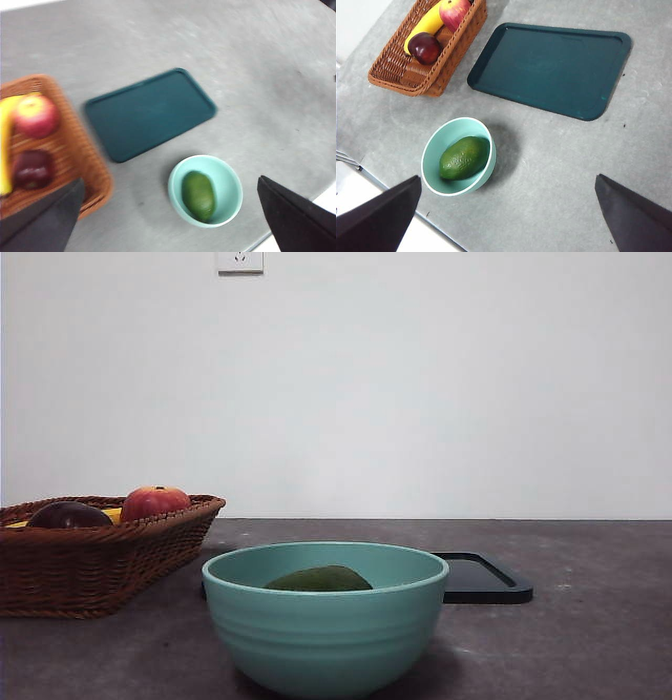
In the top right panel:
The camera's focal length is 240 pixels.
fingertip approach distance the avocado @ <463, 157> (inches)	8
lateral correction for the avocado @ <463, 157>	left
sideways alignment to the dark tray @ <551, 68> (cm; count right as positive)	8
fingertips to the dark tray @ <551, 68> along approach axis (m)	0.31
